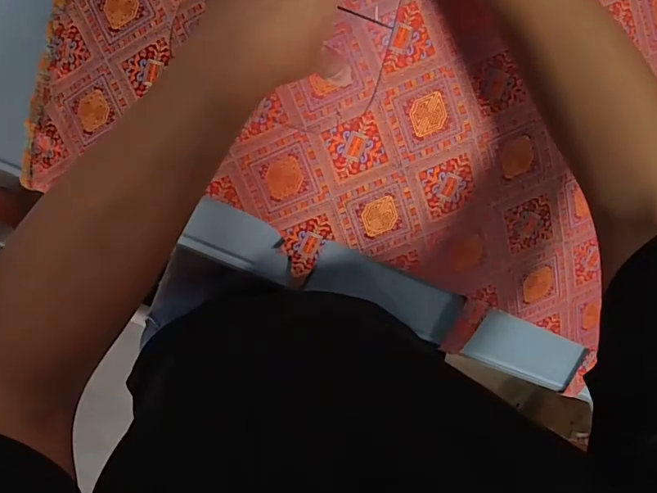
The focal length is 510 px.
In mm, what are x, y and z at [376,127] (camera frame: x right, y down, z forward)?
(44, -99, 424)

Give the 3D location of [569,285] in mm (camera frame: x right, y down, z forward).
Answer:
(260, 43, 489)

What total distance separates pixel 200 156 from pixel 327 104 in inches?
6.86

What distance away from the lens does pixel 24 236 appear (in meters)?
0.22

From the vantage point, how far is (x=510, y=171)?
44.2cm

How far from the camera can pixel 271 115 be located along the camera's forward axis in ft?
1.36

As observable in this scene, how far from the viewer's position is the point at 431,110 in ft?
1.37

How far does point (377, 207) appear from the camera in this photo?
45.6cm

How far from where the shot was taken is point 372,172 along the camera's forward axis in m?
0.44

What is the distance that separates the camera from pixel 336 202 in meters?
0.45

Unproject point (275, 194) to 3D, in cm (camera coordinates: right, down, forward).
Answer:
(-4.7, -4.6, 44.7)

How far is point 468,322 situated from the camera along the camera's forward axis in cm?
50.8

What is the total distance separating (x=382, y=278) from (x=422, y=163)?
4.62 inches

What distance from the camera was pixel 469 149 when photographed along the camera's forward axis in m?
0.43
